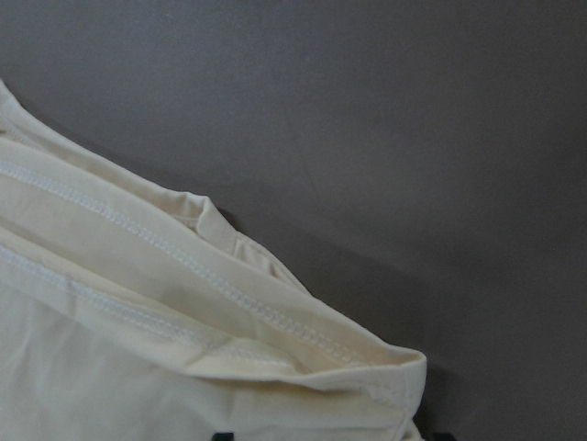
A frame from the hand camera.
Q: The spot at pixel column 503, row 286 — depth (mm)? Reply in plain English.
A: Looking through the camera, the spot at pixel column 503, row 286 is about 165 mm away.
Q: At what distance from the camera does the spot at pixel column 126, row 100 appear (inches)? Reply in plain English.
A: Along the camera's viewing axis, the spot at pixel column 126, row 100 is 8.4 in out.
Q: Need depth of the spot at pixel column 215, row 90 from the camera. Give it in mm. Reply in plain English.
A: Seen from the camera, the spot at pixel column 215, row 90 lies at a depth of 200 mm.
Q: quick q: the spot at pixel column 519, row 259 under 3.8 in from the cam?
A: No.
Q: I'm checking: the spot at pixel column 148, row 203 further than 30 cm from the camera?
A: No.
